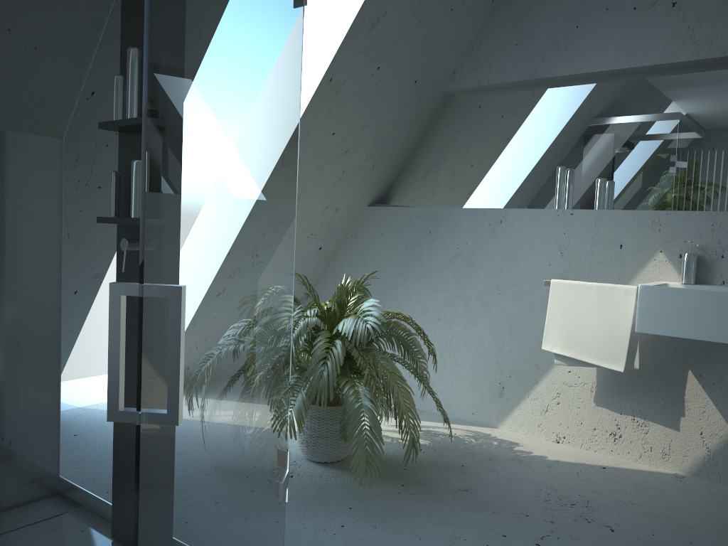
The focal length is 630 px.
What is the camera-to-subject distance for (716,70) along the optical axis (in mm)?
2929

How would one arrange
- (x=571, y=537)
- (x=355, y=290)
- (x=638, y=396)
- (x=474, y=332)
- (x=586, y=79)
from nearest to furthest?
(x=571, y=537), (x=355, y=290), (x=638, y=396), (x=586, y=79), (x=474, y=332)

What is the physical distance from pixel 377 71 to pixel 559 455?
2140 millimetres

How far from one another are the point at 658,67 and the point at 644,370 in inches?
57.3

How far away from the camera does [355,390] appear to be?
250 cm

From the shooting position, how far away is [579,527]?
7.71ft

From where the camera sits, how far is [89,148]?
227 centimetres

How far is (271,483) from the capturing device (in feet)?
4.78

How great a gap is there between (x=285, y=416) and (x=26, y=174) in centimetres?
142

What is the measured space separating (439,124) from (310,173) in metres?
0.92

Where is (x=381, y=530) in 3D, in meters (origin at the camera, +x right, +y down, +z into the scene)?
(0.06, 0.92, 2.26)

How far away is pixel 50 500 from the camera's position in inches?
94.6

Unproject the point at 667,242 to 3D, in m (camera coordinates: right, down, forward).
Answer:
(1.43, -0.15, 2.96)

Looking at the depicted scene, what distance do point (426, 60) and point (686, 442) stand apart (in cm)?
232

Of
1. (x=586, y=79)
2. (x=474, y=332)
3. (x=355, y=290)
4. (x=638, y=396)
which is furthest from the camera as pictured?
(x=474, y=332)

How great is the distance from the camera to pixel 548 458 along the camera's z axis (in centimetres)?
307

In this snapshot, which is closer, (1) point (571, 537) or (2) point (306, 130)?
(1) point (571, 537)

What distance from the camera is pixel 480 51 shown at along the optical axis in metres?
3.53

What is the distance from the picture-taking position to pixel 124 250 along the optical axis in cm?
195

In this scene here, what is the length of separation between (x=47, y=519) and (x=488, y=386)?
226 cm

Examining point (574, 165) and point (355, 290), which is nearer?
point (355, 290)

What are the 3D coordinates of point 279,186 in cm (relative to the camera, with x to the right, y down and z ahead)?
(-19, -19, 138)

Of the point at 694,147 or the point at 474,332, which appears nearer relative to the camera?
the point at 694,147
